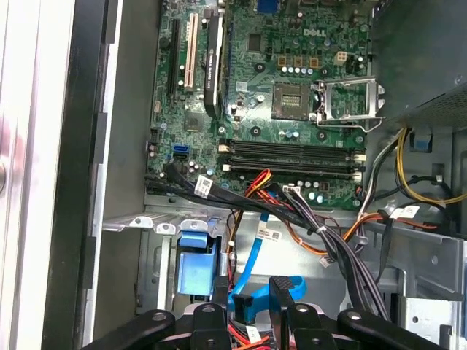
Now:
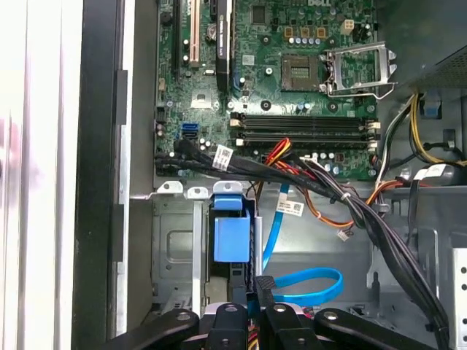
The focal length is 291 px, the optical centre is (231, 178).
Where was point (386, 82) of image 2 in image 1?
[374, 116]
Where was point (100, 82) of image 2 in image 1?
[80, 125]
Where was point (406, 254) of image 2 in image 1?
[372, 291]
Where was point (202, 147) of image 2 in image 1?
[191, 170]
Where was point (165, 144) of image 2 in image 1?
[156, 164]
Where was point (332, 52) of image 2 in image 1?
[324, 82]
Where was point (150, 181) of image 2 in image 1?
[141, 199]
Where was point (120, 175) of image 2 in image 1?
[95, 210]
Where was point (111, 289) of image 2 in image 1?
[79, 314]
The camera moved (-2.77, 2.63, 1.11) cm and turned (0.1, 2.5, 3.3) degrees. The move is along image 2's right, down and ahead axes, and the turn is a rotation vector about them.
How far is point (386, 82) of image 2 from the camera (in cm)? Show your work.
Same point in image 1: (374, 116)
Lens distortion: small
Without the rotation = (374, 116) rotated by (-0.1, -2.5, -3.3) degrees = (355, 110)
Disparity in x = 355 - 386 = -31 px
Pixels from centre = 355 - 231 = 124 px
Depth = (focal length * move right - pixels from centre * move ahead) / disparity = (291 * (-2.77) - 124 * 1.11) / (-31) = (-806.07 - 137.64) / (-31) = -943.71 / (-31) = 30.4 cm
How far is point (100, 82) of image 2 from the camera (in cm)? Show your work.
Same point in image 1: (80, 125)
Lens distortion: small
Without the rotation = (80, 125) rotated by (-0.1, -2.5, -3.3) degrees = (61, 134)
Disparity in y = 134 - 82 = 52 px
Pixels from centre = 134 - 178 = -44 px
Depth = (focal length * move down - pixels from centre * move ahead) / disparity = (291 * 2.63 - (-44) * 1.11) / 52 = (765.33 - (-48.84)) / 52 = 814.17 / 52 = 15.7 cm
